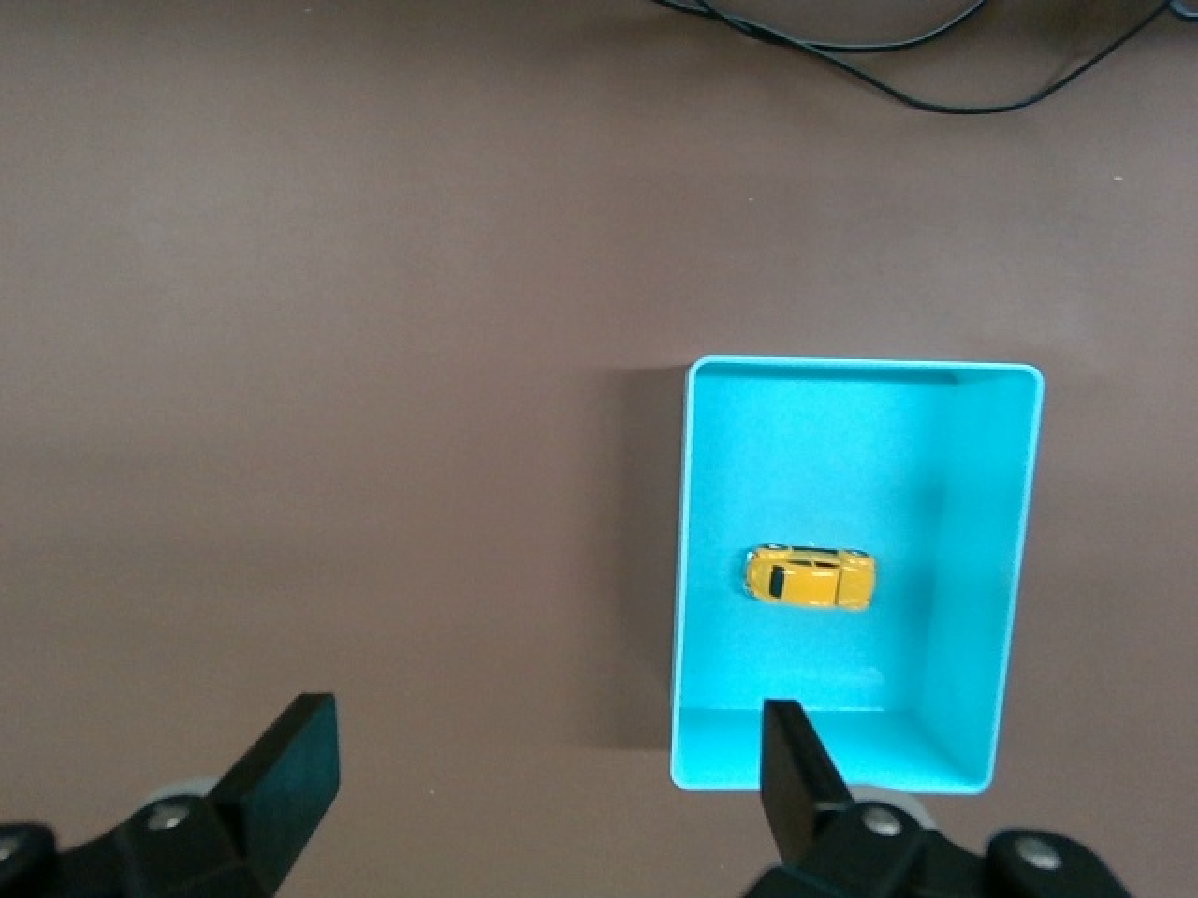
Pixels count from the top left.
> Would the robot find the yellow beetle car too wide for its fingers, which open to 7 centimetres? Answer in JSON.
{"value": false}
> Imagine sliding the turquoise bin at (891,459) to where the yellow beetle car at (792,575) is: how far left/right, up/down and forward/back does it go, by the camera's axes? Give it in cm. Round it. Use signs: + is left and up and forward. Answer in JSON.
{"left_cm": 9, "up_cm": -9, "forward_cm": -3}
